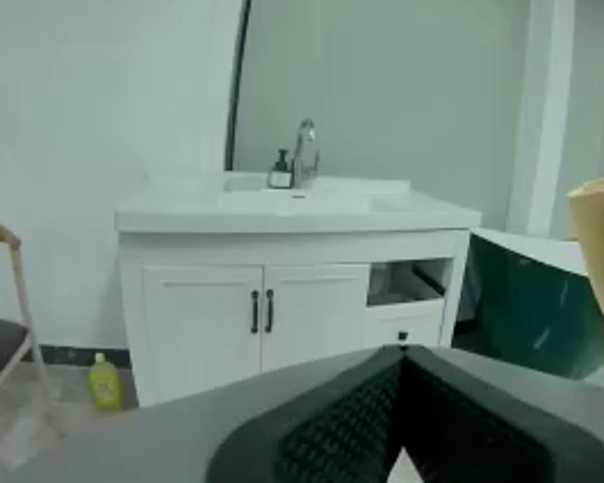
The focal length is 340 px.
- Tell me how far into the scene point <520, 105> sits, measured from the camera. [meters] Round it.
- 1.6 metres
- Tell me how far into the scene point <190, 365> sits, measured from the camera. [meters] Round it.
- 1.0 metres
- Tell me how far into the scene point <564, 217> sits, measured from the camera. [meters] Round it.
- 1.9 metres
